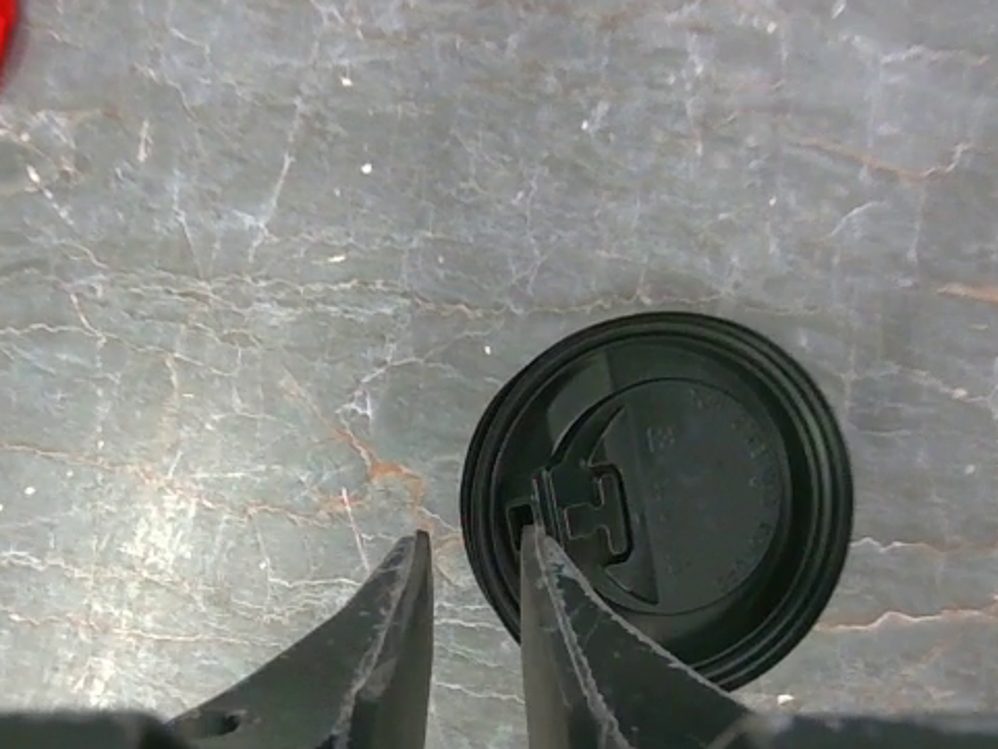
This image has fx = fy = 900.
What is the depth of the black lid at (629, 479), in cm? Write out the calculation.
Physical size ≈ 9.4 cm
Edge pixels: (472, 441), (849, 534)
Apparent size = √((849 − 472)² + (534 − 441)²) = 388 px
Depth = focal length × physical size / apparent size = 900 × 9.4 / 388 = 21.8 cm
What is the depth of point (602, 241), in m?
0.26
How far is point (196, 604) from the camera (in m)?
0.26
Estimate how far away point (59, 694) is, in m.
0.26
